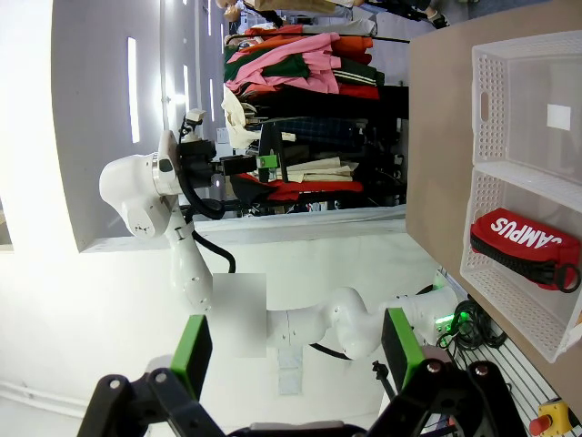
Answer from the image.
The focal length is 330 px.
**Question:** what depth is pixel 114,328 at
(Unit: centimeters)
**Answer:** About 186 centimeters.

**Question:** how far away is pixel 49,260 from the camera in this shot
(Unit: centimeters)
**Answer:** About 169 centimeters.

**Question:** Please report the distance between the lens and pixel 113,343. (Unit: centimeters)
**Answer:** About 190 centimeters.

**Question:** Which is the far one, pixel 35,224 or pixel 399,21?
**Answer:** Pixel 399,21.

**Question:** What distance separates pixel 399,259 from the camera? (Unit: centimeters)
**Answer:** About 207 centimeters.

